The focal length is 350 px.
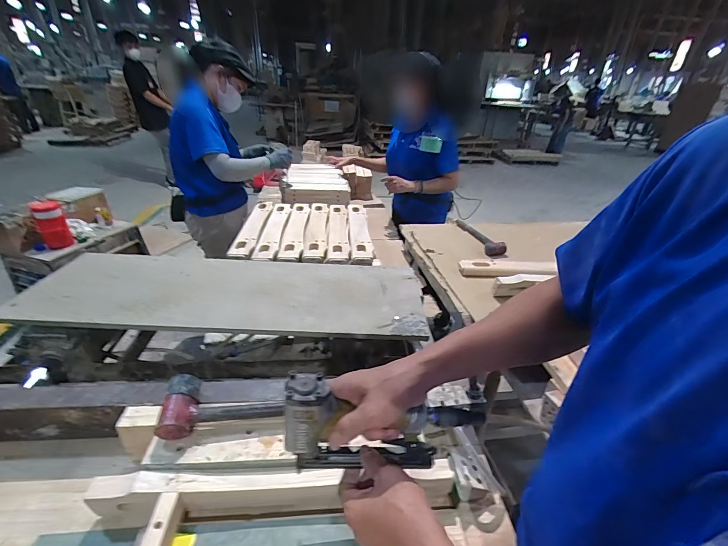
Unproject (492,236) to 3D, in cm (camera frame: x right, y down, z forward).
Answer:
(48.5, -13.7, 132.3)

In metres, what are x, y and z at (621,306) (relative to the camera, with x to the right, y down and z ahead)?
(0.193, 0.025, 0.263)

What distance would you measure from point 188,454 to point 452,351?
0.39 meters

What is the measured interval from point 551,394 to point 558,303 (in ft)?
1.61

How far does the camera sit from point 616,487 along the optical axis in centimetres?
23.3

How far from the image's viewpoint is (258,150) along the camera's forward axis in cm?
164.9

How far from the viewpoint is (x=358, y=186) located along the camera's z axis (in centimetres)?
204.2

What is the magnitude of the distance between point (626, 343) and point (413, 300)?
543 mm

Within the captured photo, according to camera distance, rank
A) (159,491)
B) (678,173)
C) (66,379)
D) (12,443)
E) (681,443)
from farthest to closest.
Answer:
(66,379) → (12,443) → (159,491) → (678,173) → (681,443)

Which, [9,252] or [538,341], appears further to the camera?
[9,252]

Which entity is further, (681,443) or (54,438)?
(54,438)

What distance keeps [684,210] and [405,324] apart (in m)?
0.50

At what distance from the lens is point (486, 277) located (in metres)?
1.13

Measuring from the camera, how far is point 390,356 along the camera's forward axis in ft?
2.46

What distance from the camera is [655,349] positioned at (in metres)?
0.22

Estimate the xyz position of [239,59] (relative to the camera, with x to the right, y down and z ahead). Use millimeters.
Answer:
(-460, -790, 1296)

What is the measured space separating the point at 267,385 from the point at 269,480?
0.506 ft

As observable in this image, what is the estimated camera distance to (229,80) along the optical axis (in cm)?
132.1

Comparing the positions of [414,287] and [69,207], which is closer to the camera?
[414,287]

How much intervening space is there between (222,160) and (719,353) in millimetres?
1383

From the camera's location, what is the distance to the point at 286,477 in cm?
48.1

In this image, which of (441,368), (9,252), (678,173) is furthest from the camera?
(9,252)

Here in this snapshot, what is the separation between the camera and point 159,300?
0.72 m
